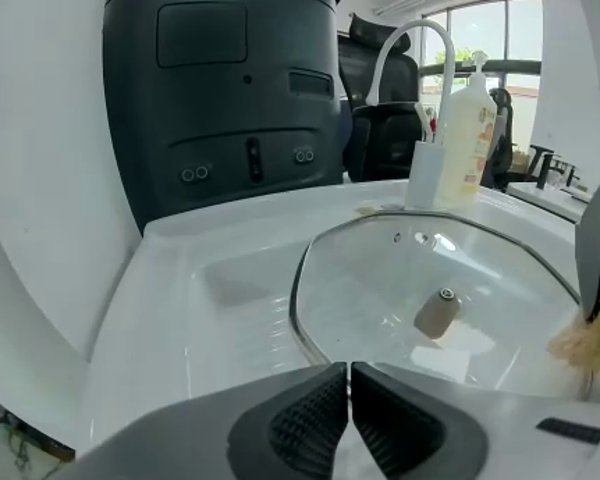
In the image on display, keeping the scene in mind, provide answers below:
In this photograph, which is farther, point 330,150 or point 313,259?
point 330,150

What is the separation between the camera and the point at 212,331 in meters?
0.19

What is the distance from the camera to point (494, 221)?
341mm

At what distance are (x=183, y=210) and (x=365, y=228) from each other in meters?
0.34

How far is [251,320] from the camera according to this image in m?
0.21

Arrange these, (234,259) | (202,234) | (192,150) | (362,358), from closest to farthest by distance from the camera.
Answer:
(362,358)
(234,259)
(202,234)
(192,150)

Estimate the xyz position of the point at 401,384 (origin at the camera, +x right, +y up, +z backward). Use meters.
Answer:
(0.040, -0.060, -0.067)

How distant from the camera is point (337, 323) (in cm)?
19.8

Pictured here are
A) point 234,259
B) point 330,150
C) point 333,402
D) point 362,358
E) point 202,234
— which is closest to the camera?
point 333,402

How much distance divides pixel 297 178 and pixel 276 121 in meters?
0.13

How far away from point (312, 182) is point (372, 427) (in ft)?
1.63

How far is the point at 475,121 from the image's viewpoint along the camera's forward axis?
0.28 m

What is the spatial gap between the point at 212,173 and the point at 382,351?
16.03 inches

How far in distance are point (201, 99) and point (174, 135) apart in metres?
0.08

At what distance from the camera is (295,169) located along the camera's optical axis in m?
0.48

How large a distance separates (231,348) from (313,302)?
0.10m

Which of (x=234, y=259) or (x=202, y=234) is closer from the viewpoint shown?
(x=234, y=259)

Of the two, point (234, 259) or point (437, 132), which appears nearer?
point (234, 259)

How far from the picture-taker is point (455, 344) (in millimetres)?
152

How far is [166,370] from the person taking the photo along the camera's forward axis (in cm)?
12.1

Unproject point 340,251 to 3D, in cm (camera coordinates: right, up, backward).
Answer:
(5.4, -1.5, -28.0)

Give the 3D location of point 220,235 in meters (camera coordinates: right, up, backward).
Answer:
(-0.104, 0.006, -0.277)

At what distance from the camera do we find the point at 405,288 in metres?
0.24
